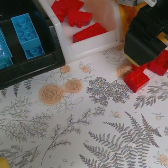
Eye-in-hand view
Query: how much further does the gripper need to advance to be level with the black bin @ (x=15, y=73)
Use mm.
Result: 201
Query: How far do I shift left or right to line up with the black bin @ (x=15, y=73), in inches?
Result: left by 5.1
